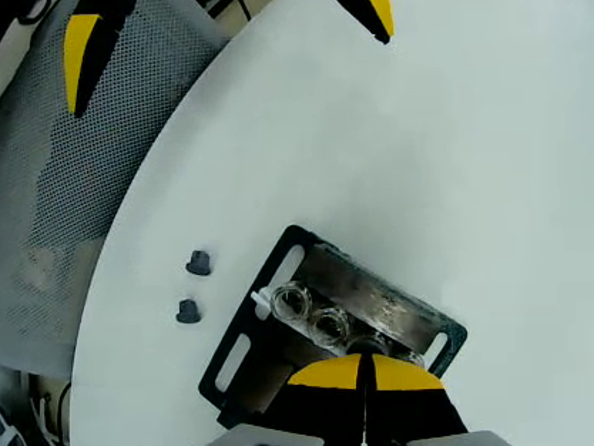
Determine the additional camera distance of point (178, 178) over point (398, 107). Use inches. Digits only. Answer: 1.5
What is the distance between the camera and point (472, 171)? Use inches. Digits only. Answer: 7.0
How much distance lies between point (302, 140) and point (472, 171), point to point? Use inches. Digits only. Answer: 4.8
Work out whether point (485, 140) or point (338, 66) is the more distant one. Answer: point (338, 66)
Estimate the real-world distance between point (398, 107) and point (178, 178). Use inches. Digits only. Answer: 7.2
